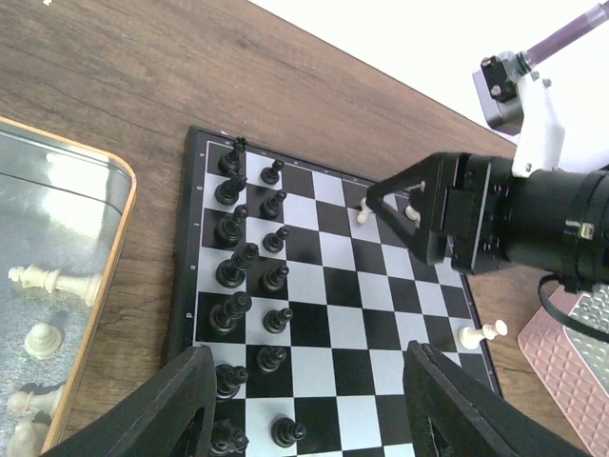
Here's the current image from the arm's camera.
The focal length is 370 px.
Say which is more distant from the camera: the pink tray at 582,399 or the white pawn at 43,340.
the pink tray
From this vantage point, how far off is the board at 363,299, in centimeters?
about 29.7 cm
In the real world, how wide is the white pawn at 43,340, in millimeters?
about 16 mm
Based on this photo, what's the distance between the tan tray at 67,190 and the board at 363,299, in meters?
about 0.222 m
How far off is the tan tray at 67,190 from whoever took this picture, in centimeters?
about 23.6 cm
